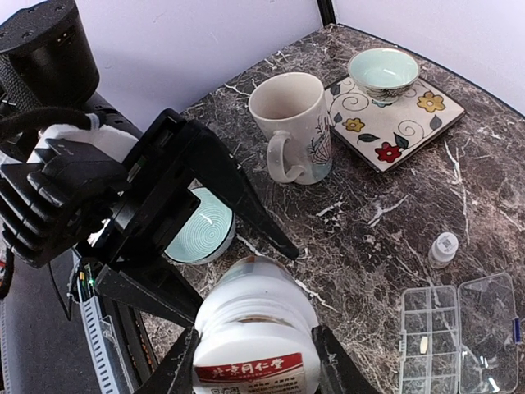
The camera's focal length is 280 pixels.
In the camera frame (x right, y down, z forward), what are the coordinates of the small white-capped vial if the origin is placed at the point where the gripper's fingertips meet? Use centimetres.
(19.8, 0.1, 15.2)
Roughly where is the mug relative to the camera, in centimetres? Use x right, y down, z forward for the axes and give x, y, z.
(3.9, -7.9, 29.3)
